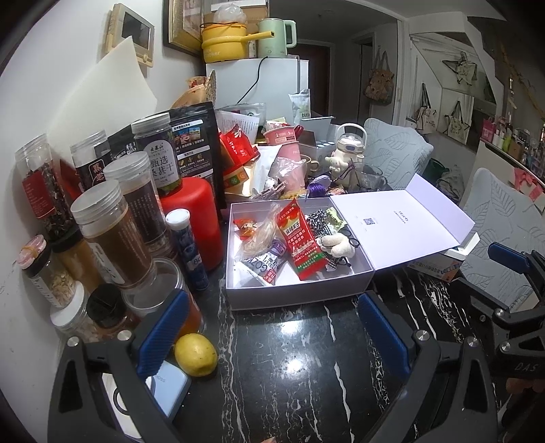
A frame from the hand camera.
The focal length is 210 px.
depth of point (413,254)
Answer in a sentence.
It's about 29.5 cm away.

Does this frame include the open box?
yes

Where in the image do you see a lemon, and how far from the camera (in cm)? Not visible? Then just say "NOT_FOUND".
(195,354), 20.3 cm

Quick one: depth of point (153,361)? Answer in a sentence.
I'd estimate 6.3 cm.

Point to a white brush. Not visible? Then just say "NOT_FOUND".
NOT_FOUND

